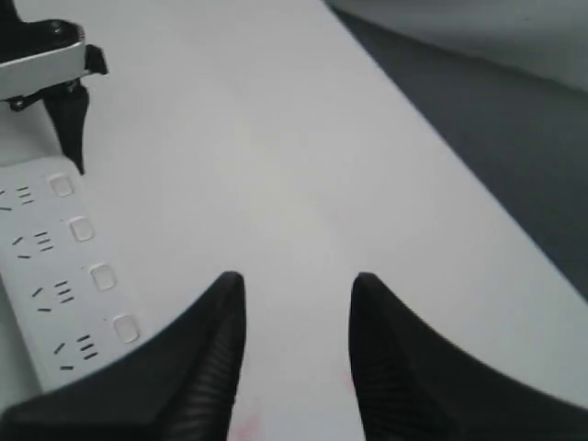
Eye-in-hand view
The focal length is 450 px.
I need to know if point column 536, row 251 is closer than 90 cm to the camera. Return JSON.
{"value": true}
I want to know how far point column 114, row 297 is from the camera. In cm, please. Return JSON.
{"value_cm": 31}
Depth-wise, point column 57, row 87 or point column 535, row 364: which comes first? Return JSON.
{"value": "point column 57, row 87"}
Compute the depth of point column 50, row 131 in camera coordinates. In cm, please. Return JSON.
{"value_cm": 39}
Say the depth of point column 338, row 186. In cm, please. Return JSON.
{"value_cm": 45}
